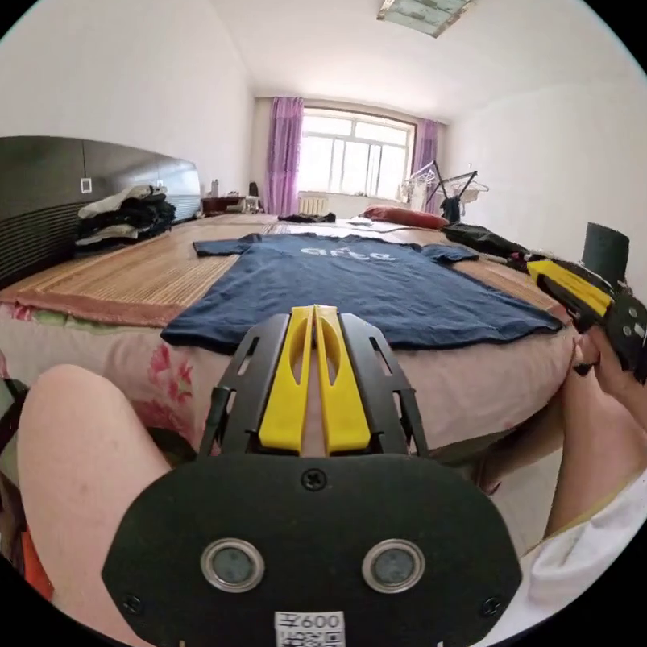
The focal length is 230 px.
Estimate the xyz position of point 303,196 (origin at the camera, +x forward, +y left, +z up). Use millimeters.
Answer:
(4023, 376, 2495)

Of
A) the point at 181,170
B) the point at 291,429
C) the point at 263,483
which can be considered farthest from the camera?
the point at 181,170

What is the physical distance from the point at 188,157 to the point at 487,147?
168.37 inches

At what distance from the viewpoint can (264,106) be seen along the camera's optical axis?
9.532 feet

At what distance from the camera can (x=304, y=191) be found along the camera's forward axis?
3.984m

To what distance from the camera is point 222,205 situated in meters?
2.161

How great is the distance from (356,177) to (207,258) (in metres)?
4.437

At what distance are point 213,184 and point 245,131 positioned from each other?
1.654m

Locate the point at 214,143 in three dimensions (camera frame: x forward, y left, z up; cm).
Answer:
(207.1, 133.8, 222.4)

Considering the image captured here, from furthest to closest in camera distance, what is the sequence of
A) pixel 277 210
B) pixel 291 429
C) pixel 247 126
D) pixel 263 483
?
pixel 277 210
pixel 247 126
pixel 291 429
pixel 263 483

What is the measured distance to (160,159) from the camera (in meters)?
1.239

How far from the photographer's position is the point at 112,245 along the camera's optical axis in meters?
0.660

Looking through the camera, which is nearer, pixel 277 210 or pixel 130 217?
pixel 130 217

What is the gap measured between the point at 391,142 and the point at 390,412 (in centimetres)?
524.9

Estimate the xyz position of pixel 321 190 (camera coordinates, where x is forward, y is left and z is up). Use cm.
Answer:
(401.3, 2.3, 261.2)

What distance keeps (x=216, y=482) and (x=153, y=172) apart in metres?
2.085

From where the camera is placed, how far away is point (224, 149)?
2.340 m

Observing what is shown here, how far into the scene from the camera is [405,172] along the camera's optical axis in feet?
12.677

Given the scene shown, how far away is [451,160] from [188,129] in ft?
14.700

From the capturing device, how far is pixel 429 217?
5.535 ft

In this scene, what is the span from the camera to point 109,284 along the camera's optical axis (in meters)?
0.356

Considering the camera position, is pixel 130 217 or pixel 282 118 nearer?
pixel 130 217

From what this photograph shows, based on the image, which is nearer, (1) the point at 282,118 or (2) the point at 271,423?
(2) the point at 271,423
